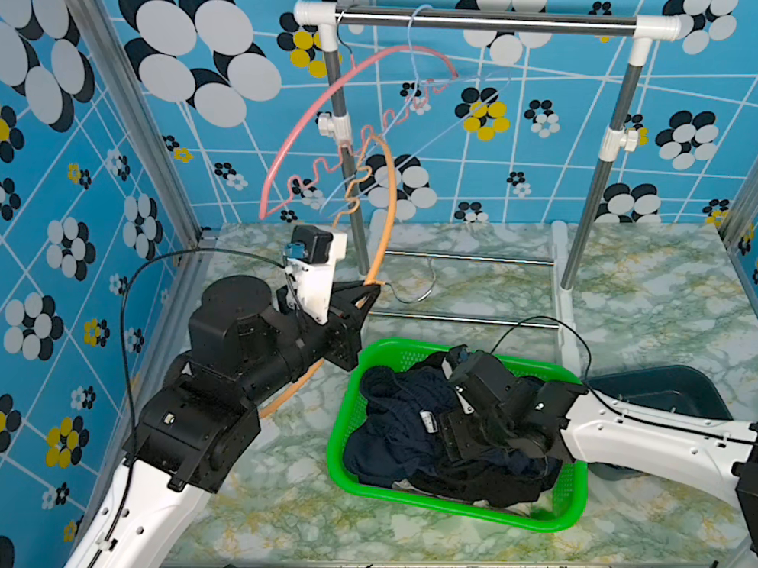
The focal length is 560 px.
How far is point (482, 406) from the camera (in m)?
0.677
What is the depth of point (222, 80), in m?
0.995
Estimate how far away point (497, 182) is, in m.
1.180
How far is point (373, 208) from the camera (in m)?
1.214
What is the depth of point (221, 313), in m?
0.453
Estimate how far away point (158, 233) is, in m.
1.145
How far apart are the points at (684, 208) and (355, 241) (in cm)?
72.1
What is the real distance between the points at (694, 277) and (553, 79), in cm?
50.3
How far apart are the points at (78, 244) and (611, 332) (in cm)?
93.2
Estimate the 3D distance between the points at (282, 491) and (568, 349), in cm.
53.7
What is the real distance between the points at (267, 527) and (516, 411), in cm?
44.7
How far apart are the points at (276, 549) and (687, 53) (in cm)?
103.3
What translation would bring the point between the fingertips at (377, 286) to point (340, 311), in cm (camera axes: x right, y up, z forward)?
-2.8, -2.4, -9.2
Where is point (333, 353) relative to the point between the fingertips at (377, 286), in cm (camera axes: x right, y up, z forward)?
-4.0, -6.9, -6.6
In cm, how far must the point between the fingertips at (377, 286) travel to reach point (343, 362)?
10.9
